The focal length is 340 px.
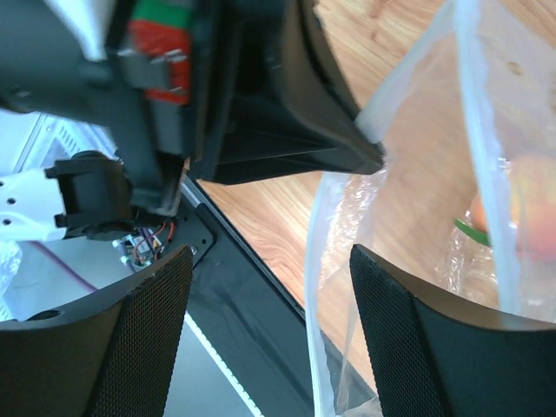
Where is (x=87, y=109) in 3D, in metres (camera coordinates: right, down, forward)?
(-0.047, -0.024, 0.083)

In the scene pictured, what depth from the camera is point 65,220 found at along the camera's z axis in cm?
30.9

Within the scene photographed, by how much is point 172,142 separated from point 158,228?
0.387m

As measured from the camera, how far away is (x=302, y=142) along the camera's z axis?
0.426ft

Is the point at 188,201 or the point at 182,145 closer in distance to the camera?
the point at 182,145

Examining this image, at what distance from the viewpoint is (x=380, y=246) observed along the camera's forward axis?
33.5cm

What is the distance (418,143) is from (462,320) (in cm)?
28.1

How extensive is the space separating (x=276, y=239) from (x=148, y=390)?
0.294 meters

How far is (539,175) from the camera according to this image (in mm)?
274

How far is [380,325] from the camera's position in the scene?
10.8 centimetres

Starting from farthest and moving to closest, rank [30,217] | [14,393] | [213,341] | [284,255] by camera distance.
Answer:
1. [213,341]
2. [284,255]
3. [30,217]
4. [14,393]

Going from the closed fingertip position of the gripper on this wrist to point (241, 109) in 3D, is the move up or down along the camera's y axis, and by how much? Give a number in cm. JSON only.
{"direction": "up", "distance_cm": 5.3}

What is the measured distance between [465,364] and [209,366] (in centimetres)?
42.3

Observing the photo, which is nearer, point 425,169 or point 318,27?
point 318,27

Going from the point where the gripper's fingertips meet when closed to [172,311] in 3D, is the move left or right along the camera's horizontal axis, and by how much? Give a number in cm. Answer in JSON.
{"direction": "left", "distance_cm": 3.5}

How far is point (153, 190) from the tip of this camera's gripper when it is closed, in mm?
59

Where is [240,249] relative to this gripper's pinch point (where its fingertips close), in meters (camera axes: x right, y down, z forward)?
(-0.040, 0.031, 0.258)

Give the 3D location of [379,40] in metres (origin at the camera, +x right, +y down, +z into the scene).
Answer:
(0.104, -0.165, 0.331)

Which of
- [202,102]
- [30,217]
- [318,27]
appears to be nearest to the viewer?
[202,102]

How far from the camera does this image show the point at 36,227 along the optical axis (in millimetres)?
298

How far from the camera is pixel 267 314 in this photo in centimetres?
38.9

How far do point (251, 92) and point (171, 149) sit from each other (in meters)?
0.028

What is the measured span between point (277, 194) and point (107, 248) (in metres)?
0.303

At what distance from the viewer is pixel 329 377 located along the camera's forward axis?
1.174ft

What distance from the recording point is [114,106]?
72mm

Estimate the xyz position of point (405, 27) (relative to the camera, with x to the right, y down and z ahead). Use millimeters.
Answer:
(126, -172, 319)
